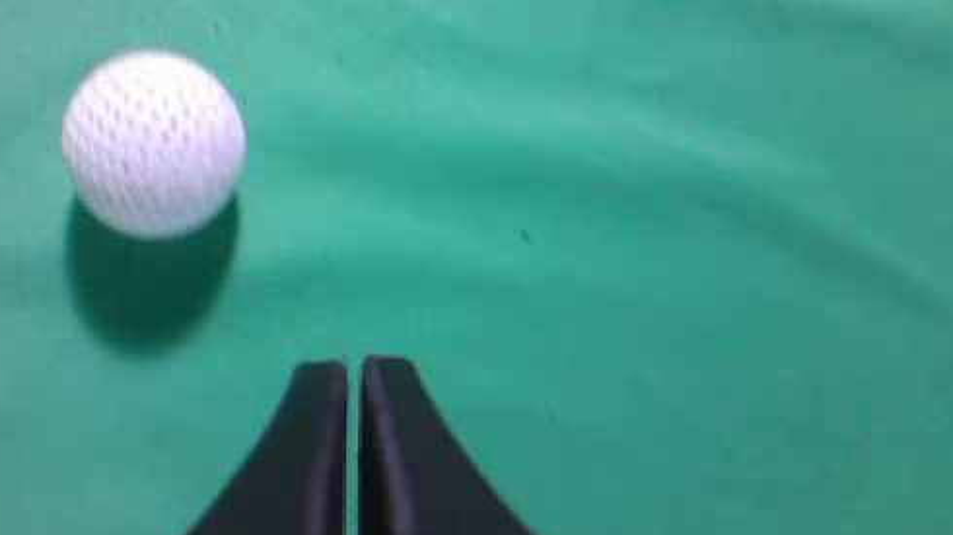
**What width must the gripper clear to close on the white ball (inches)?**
1.5in

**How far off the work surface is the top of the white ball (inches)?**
1.6in

